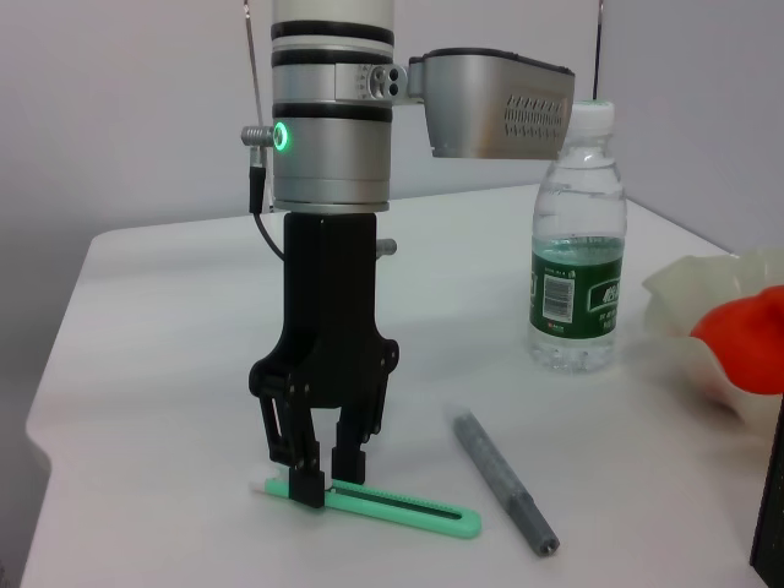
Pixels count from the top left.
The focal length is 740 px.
True or false: from the camera, it is false that the bottle at pixel (578, 245) is right of the green art knife at pixel (390, 505)? Return JSON.
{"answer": "false"}

If each half of the frame held a separate inventory, which half's inventory, right or left, would contain the bottle at pixel (578, 245)? Return JSON.
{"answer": "right"}

